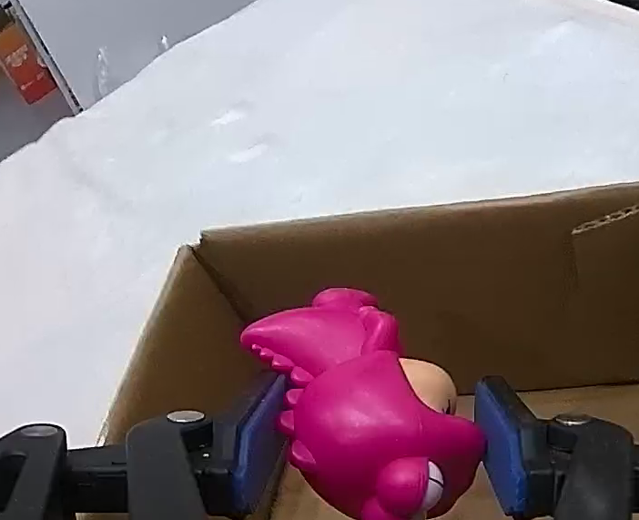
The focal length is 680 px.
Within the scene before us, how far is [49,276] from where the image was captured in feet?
1.434

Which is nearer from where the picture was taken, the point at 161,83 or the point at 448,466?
the point at 448,466

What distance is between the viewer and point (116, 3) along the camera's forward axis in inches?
54.95

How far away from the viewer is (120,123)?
56.0 cm

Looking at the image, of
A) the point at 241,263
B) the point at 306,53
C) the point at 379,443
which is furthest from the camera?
the point at 306,53

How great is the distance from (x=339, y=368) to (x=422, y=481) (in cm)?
2.8

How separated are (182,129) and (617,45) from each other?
31.8 centimetres

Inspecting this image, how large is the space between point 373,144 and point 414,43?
0.112 metres

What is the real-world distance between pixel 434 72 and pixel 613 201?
27.7 cm

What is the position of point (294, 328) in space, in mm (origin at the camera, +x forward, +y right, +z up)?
(138, -5, -14)

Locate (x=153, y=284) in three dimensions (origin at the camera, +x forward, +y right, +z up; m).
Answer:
(0.387, -0.097, -0.015)

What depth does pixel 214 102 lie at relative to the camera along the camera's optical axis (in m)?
0.515

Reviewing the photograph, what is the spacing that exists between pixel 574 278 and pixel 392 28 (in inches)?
13.53

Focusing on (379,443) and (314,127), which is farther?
(314,127)

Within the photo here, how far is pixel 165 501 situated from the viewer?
7.5cm

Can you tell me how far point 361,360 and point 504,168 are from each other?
0.240 metres

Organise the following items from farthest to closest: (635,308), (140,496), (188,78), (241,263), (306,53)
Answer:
(188,78)
(306,53)
(241,263)
(635,308)
(140,496)

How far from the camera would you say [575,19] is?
0.403m

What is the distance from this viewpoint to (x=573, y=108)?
35.0cm

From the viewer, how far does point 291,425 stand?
0.121m

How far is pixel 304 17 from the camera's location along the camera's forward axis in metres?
0.559

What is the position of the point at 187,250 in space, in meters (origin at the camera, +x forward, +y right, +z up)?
(0.225, -0.044, 0.003)

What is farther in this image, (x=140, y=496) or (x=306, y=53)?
(x=306, y=53)
